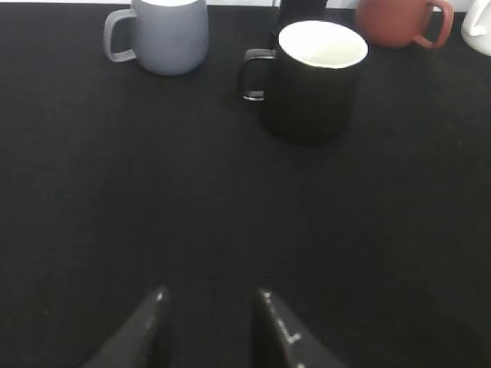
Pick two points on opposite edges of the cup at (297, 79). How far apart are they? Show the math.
Actual size ≈ 11.4 cm
Edge pixels: (282, 138), (314, 21)
Size in pixels = √((314 − 282)² + (138 − 21)²) = 121 px
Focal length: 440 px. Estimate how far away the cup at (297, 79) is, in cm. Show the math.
Distance = focal length × actual size / size in pixels = 440 × 11.4 / 121 = 41.5 cm
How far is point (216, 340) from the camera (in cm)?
29.4
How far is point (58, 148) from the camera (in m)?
0.414
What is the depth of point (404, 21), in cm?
54.2
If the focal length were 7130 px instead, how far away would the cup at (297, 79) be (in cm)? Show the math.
Distance = focal length × actual size / size in pixels = 7130 × 11.4 / 121 = 671.8 cm
